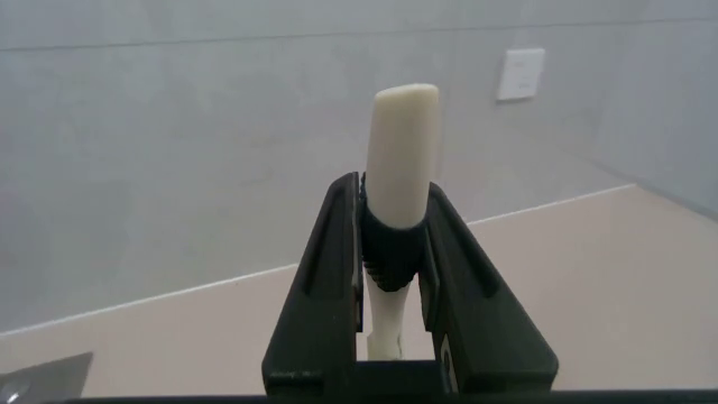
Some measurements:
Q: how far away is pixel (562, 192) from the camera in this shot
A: 84.1 cm
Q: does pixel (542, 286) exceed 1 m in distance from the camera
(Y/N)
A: N
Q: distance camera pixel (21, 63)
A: 38.0 cm
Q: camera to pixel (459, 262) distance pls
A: 7.7 cm
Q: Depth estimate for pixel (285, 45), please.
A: 46.3 cm
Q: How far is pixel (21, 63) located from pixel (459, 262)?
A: 50.9 cm
